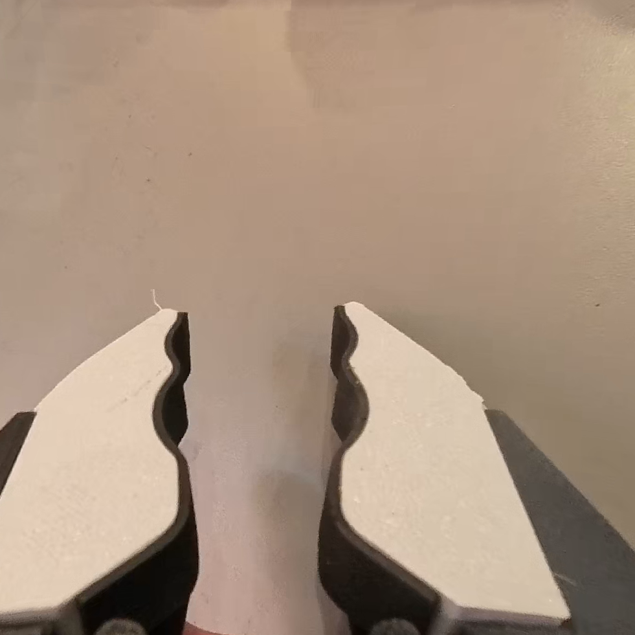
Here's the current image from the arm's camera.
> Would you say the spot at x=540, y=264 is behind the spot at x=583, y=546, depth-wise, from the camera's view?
Yes
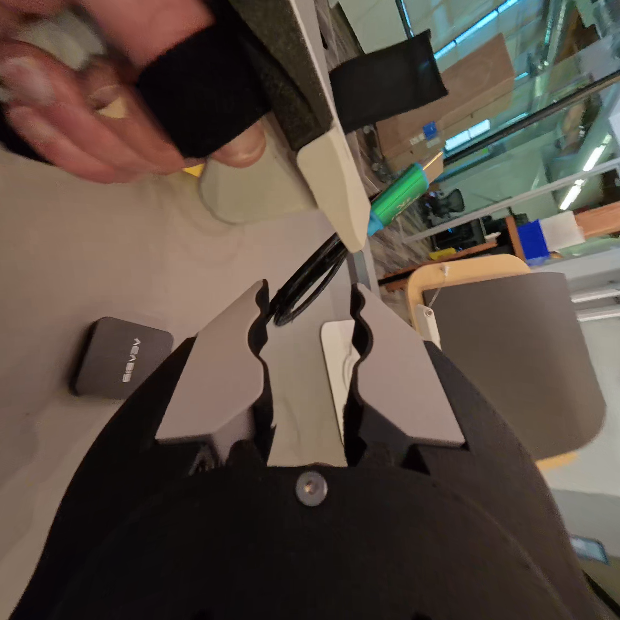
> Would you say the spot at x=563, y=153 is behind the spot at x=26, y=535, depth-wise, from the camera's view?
Yes
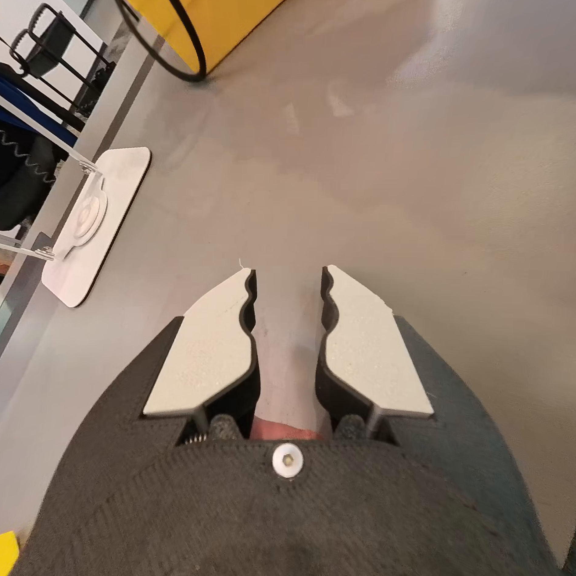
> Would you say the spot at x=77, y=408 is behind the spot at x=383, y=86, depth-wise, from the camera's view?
Yes
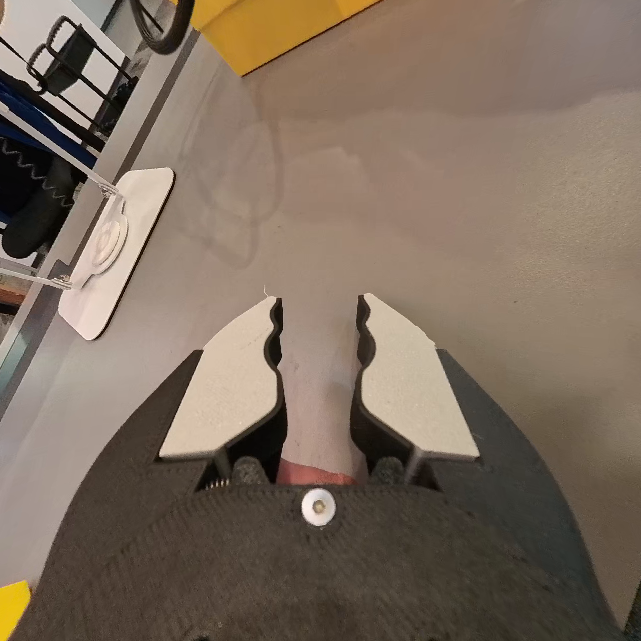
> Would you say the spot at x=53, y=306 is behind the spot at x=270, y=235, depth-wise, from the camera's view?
Yes
